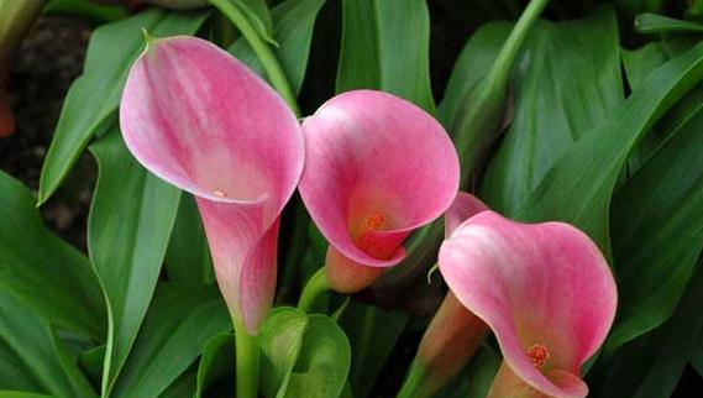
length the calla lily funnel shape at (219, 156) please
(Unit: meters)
0.097 m
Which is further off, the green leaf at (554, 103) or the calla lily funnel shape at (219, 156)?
the green leaf
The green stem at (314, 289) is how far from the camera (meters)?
0.641 m
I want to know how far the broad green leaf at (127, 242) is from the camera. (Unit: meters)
0.681 m
